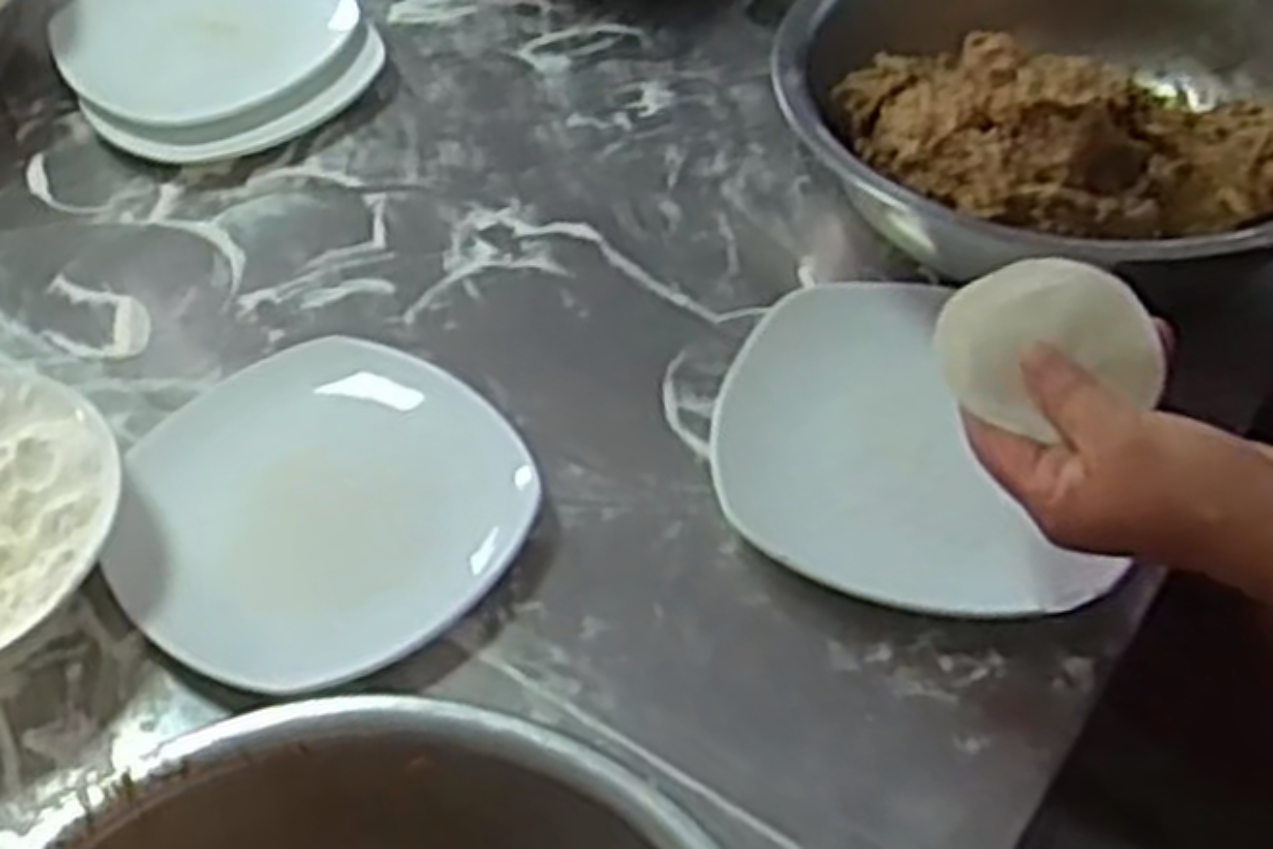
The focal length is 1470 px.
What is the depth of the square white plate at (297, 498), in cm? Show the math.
Endpoints: (145, 641), (495, 407)
Actual size ~ 18.9 cm
Size in the image = sqrt((495 - 145)**2 + (641 - 407)**2) = 421 px
Depth = focal length * actual size / size in the image = 1470 * 18.9 / 421 = 66.0 cm
